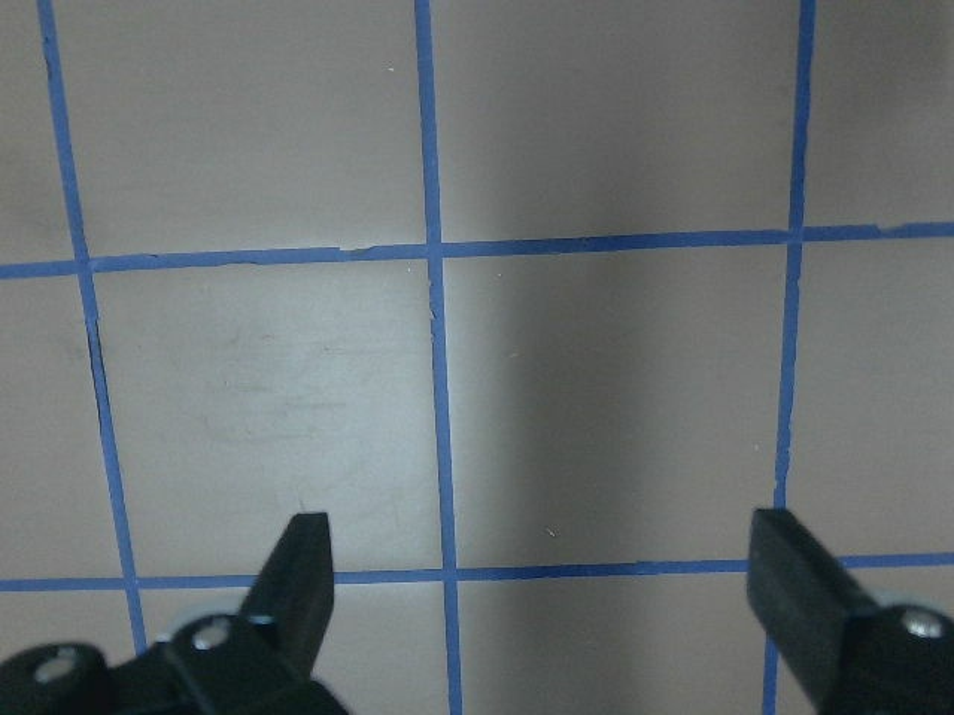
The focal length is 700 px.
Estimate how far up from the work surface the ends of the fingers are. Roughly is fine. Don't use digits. thirty-two centimetres
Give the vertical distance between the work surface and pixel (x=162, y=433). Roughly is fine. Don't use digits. zero centimetres
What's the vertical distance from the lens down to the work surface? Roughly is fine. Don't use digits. forty-seven centimetres
